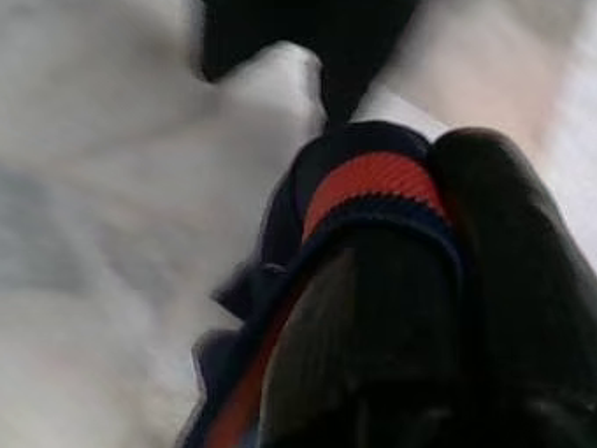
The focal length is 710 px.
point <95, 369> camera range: 646 mm
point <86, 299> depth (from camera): 651 mm
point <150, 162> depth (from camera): 667 mm
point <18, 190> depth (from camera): 657 mm
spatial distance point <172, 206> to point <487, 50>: 347 mm
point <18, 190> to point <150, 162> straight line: 121 mm
